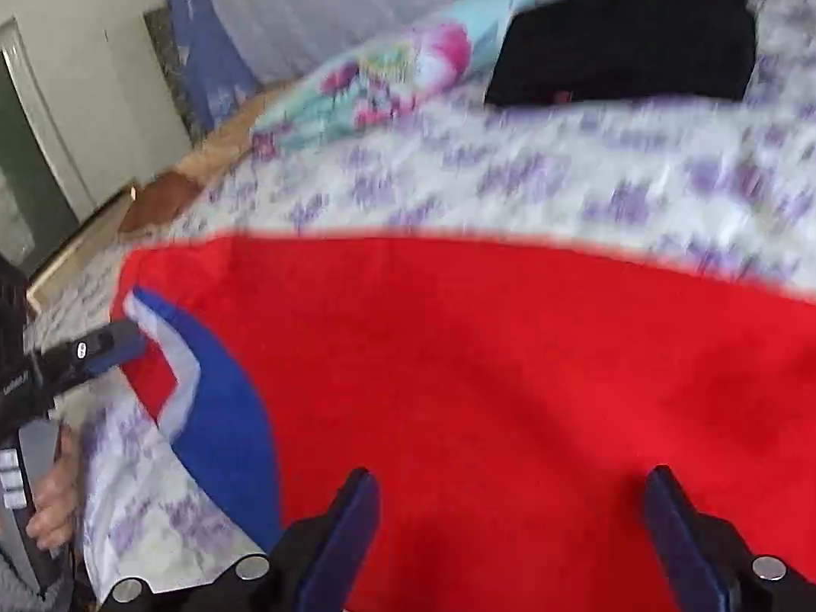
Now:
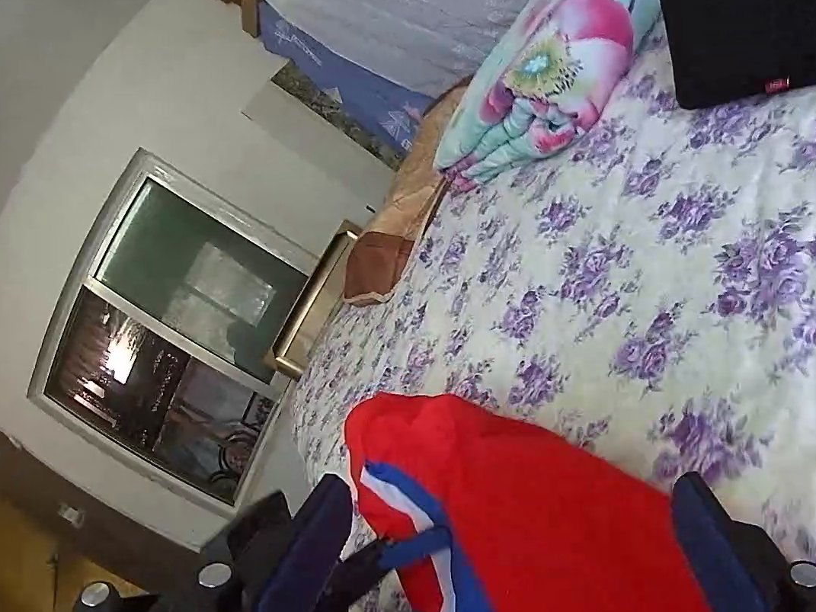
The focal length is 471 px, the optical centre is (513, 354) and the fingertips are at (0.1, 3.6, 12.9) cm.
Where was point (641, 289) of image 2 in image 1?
[415, 191]
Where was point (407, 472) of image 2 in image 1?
[169, 298]
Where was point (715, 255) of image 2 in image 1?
[479, 173]
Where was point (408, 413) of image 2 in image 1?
[187, 248]
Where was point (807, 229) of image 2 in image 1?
[552, 160]
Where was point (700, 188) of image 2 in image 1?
[479, 146]
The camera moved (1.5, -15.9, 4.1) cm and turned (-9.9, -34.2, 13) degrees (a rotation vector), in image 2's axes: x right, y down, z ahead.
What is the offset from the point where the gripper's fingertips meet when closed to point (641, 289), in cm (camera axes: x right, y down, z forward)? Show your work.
Match in image 1: (415, 191)
Lens distortion: small
With the camera's turn undone = (415, 191) rotated by (9.9, 34.2, -13) degrees = (659, 79)
Disparity in y = 79 - 289 = -210 px
Pixels from centre = 79 - 354 = -275 px
Depth = (focal length * move down - pixels from centre * move ahead) / disparity = (471 * (-15.9) - (-275) * 4.1) / (-210) = (-7488.9 - (-1127.5)) / (-210) = -6361.4 / (-210) = 30.3 cm
Right of the camera: about 8.5 cm
Down from the camera: about -4.3 cm
Offset = (right, down, depth) - fingertips = (8.5, -4.3, 30.3) - (0.1, 3.6, 12.9) = (8.4, -7.9, 17.4) cm
Between the fingers? no
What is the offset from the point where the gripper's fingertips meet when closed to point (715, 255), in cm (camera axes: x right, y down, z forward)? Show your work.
Match in image 1: (479, 173)
Lens distortion: noticeable, but triangulation still works here
With the camera's turn undone = (479, 173) rotated by (9.9, 34.2, -13) degrees = (730, 18)
Disparity in y = 18 - 255 = -237 px
Pixels from centre = 18 - 354 = -336 px
Depth = (focal length * move down - pixels from centre * move ahead) / disparity = (471 * (-15.9) - (-336) * 4.1) / (-237) = (-7488.9 - (-1377.6)) / (-237) = -6111.3 / (-237) = 25.8 cm
Right of the camera: about 12.0 cm
Down from the camera: about -5.9 cm
Offset = (right, down, depth) - fingertips = (12.0, -5.9, 25.8) - (0.1, 3.6, 12.9) = (11.9, -9.5, 12.9) cm
Between the fingers? no
